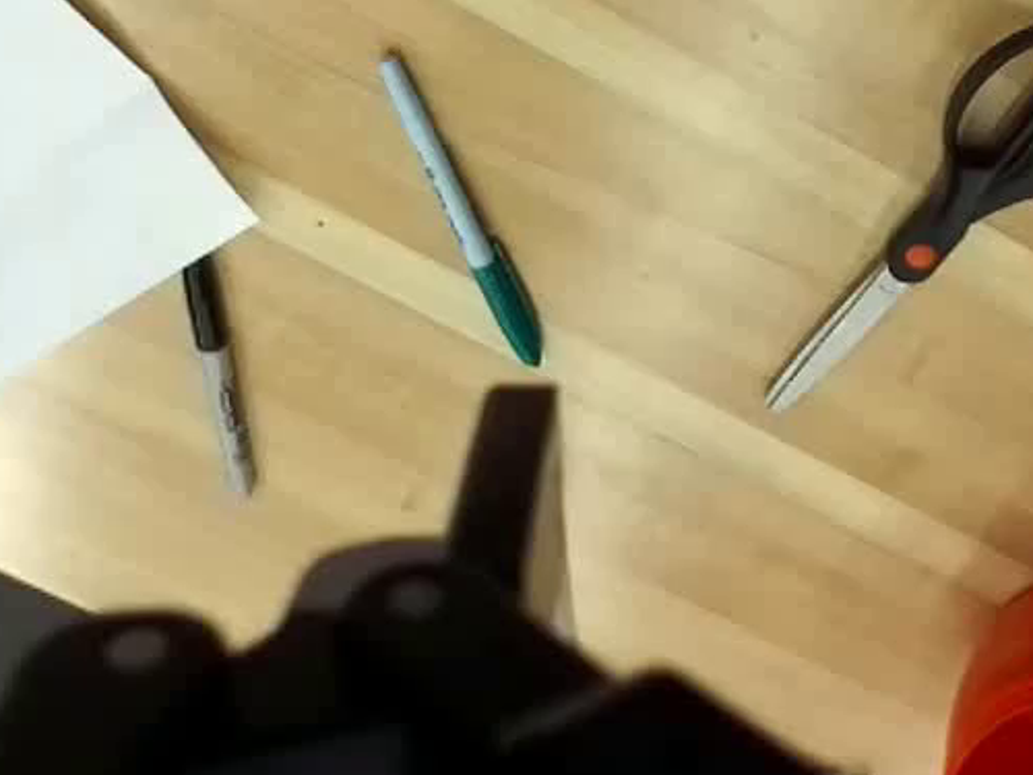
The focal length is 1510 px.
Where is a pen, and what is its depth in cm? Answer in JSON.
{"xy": [482, 253], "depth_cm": 57.5}
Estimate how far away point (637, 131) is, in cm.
55.4
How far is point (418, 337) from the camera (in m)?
0.617
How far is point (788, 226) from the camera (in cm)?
57.0
